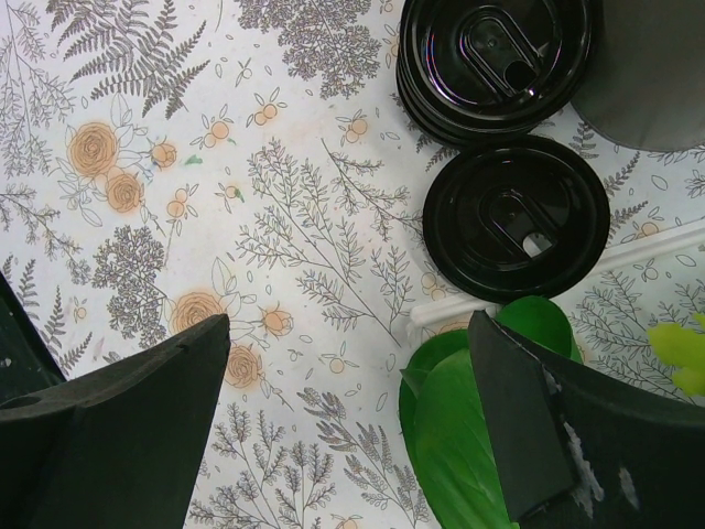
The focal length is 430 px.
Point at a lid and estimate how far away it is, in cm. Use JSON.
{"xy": [518, 208], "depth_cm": 23.2}
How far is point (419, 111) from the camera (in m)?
0.223
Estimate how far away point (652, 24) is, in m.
0.167
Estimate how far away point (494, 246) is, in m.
0.243
